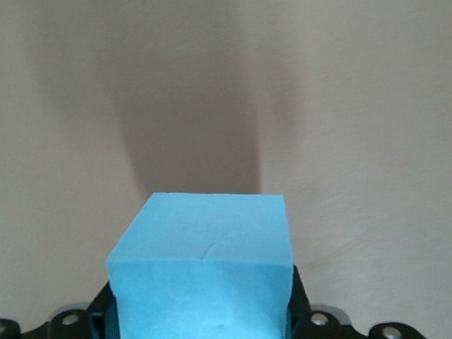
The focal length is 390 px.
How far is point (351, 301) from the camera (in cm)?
23.2
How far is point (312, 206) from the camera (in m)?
0.221
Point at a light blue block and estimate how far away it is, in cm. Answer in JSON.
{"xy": [201, 265], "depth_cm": 11.8}
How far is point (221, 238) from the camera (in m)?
0.132
